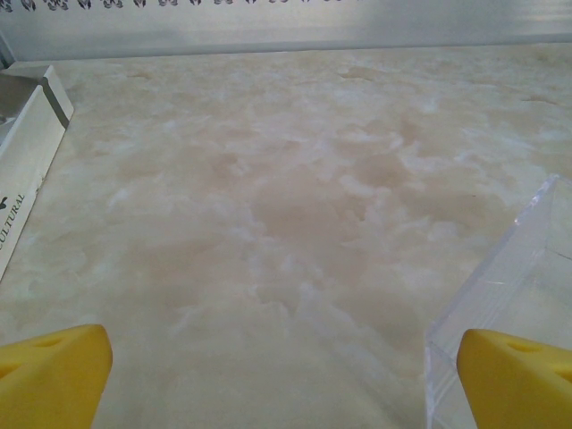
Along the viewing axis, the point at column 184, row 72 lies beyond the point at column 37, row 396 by 28.1 cm.
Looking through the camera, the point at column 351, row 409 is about 14.4 cm away.
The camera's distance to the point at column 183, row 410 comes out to 14.4 cm.
